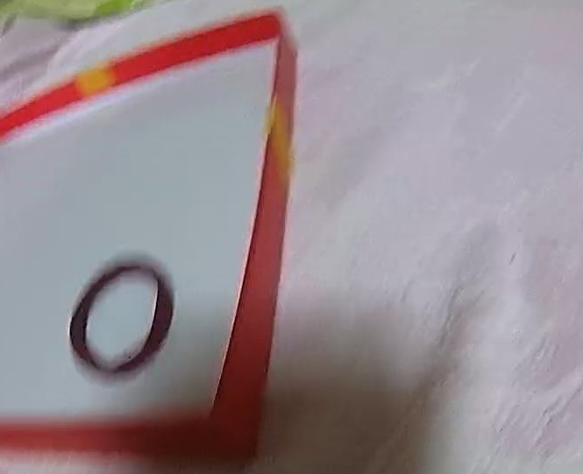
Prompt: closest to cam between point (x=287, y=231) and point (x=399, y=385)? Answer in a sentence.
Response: Point (x=399, y=385) is closest.

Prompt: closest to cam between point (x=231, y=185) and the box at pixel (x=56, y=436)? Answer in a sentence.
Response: The box at pixel (x=56, y=436) is closest.

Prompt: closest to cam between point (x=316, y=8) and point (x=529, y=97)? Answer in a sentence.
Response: Point (x=529, y=97) is closest.

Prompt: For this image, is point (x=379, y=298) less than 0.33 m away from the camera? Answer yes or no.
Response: yes

